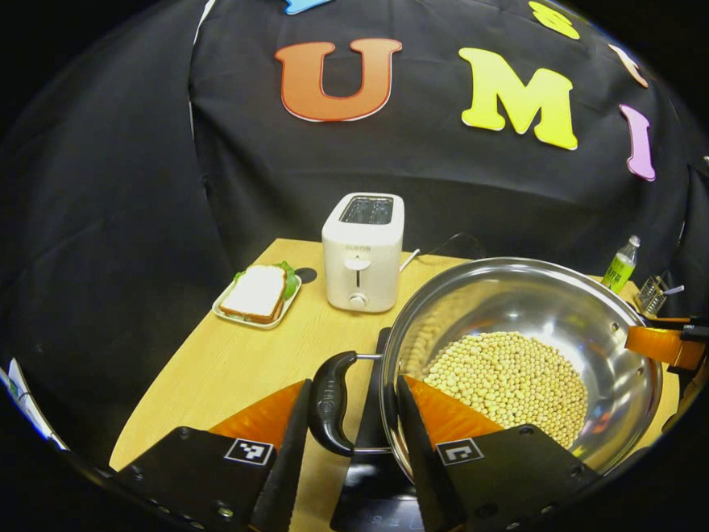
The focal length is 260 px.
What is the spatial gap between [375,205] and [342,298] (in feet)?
0.646

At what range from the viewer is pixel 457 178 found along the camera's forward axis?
0.579 metres

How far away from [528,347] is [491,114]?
598 mm

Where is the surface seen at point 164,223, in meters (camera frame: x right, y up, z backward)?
(-0.484, 0.124, -0.517)

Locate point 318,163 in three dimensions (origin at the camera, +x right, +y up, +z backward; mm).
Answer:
(-91, 291, -593)

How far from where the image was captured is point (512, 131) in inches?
18.66

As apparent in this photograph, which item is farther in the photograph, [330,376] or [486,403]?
[486,403]

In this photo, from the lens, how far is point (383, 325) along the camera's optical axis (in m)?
0.406

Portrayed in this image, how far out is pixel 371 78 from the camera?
17.96 inches

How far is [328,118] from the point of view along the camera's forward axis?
20.58 inches

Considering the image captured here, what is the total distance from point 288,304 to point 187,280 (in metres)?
0.400

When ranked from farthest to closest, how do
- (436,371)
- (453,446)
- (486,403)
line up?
(436,371), (486,403), (453,446)

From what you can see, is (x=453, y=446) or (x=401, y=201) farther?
(x=401, y=201)

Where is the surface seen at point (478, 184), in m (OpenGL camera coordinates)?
(0.315, 0.238, -0.576)

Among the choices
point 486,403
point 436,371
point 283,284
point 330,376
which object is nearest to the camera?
point 330,376

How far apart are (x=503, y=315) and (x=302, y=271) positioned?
0.404 m

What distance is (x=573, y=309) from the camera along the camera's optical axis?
205mm

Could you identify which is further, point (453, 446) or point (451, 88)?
point (451, 88)

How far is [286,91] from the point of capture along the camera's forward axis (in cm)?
47.8

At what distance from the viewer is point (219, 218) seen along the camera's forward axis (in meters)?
0.649

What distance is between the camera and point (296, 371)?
31.9 cm

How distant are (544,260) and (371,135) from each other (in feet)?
2.139

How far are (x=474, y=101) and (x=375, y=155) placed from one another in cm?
31.0
